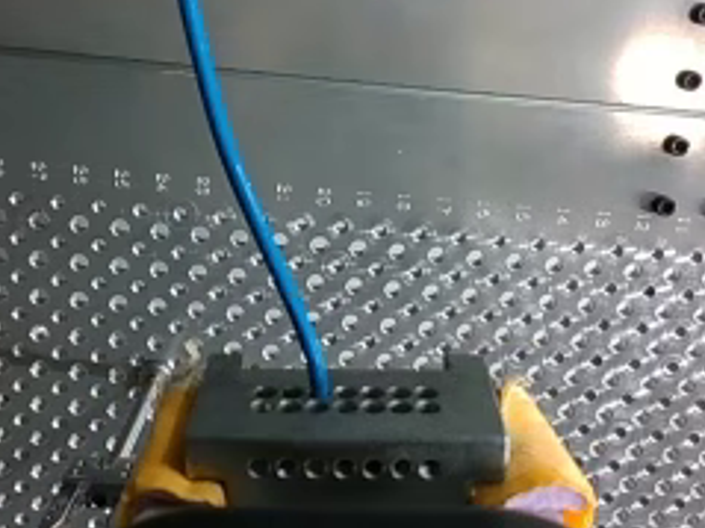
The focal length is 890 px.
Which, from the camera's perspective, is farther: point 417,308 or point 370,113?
point 417,308

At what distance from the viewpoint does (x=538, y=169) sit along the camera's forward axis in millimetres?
439

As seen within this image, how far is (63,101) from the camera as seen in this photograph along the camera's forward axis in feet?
1.390

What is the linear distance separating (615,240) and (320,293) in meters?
0.151

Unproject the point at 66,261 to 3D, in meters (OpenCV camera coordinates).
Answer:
(-0.144, -0.001, 0.445)

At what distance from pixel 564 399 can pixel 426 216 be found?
0.415ft

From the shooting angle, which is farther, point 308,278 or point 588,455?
point 588,455

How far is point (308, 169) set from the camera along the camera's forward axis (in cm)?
43.6

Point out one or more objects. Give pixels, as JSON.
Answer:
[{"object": "connector", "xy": [346, 414]}]

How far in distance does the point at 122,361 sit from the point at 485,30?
0.246m

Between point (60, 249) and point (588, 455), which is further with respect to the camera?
point (588, 455)

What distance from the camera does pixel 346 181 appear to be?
0.438 meters

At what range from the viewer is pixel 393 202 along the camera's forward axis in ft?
1.450

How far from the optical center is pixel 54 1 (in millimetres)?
411

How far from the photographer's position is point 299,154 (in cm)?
43.4

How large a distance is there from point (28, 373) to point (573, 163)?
0.299 meters

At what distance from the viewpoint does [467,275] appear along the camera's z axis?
45.4cm

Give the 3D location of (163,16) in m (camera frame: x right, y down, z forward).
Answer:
(-0.088, -0.115, 0.414)
